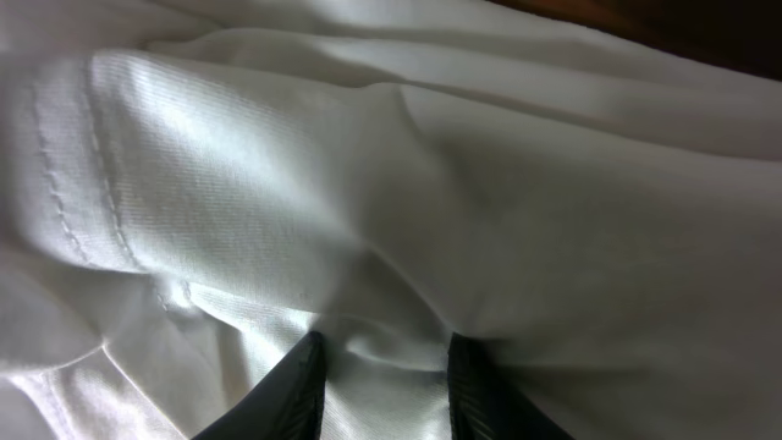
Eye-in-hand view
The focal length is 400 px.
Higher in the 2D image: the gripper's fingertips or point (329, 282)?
point (329, 282)

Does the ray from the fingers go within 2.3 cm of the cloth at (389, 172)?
no

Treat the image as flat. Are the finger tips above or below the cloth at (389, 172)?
below

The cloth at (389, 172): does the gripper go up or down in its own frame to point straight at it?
up

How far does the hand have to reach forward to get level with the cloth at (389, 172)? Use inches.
about 0.4 in

